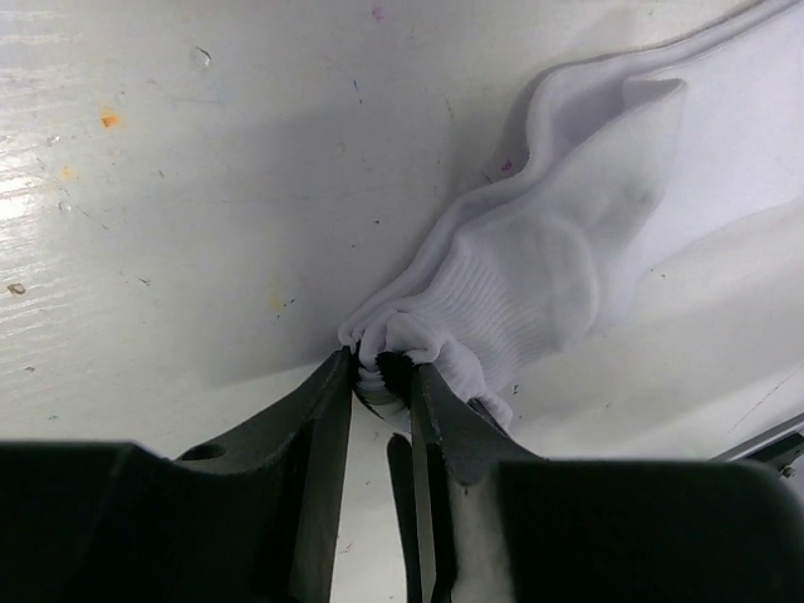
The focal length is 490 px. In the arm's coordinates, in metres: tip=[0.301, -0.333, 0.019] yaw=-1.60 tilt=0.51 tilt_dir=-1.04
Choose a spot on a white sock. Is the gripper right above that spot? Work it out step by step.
White sock: pixel (545, 269)
Spot straight below the gripper: (379, 361)
Error right in the picture ≈ 0.062 m
Error up in the picture ≈ 0.015 m
Picture right, in the arm's axes = (cos(yaw), sin(yaw)) = (cos(-1.60), sin(-1.60)) = (-0.029, -1.000)
Picture up, in the arm's axes = (-sin(yaw), cos(yaw)) = (1.000, -0.029)
Move = error right * picture right + error up * picture up = 0.062 * (-0.029, -1.000) + 0.015 * (1.000, -0.029) = (0.013, -0.062) m
Target = tip + move = (0.301, -0.333) + (0.013, -0.062) = (0.314, -0.395) m
Distance to move = sqrt(0.013^2 + (-0.062)^2) = 0.063 m
Lined up (within 0.02 m)? 0.063 >= 0.02, so no
